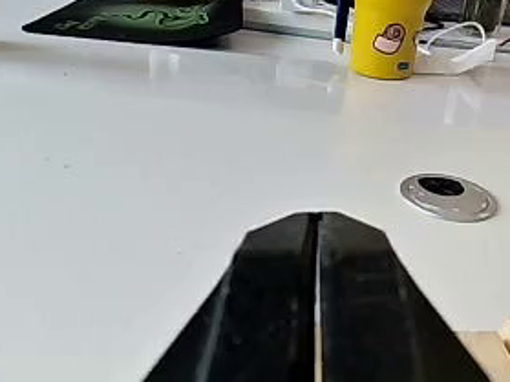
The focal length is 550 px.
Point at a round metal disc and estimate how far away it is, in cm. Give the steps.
Location: (454, 198)
Edges: (400, 187), (498, 208)
Size in pixels = √((498 − 400)² + (208 − 187)²) = 100 px
Real size ≈ 5.9 cm
Distance from the camera = focal length × real size / size in pixels = 550 × 5.9 / 100 = 32.5 cm
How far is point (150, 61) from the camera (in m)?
0.538
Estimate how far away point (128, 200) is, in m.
0.299
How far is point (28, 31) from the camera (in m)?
0.594
